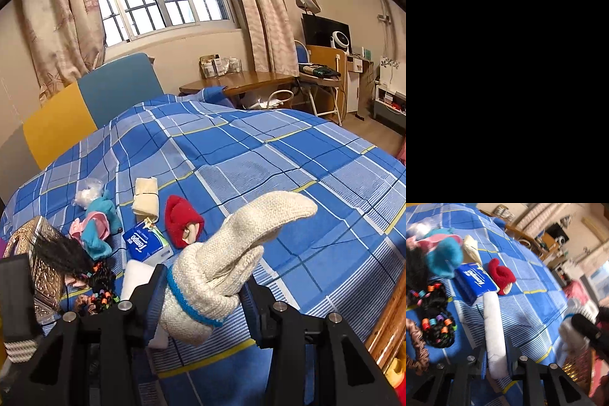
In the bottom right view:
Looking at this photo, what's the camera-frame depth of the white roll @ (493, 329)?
around 4.0 in
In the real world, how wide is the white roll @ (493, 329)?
around 0.8 in
